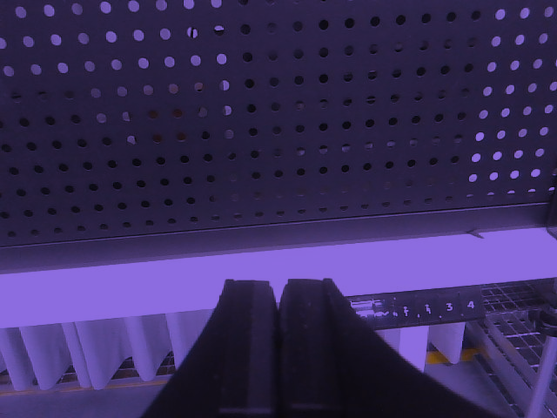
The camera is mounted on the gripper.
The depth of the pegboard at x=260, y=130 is 292 mm.
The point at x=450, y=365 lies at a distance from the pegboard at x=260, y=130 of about 1233 mm.
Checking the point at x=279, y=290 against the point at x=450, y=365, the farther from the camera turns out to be the point at x=450, y=365.
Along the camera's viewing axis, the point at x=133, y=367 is 1284 mm out.
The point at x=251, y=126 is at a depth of 291 mm.
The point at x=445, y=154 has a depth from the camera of 310 mm.
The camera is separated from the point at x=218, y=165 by 302 mm.
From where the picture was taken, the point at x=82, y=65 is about 267 mm away.
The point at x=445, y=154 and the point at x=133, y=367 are 1240 mm apart.
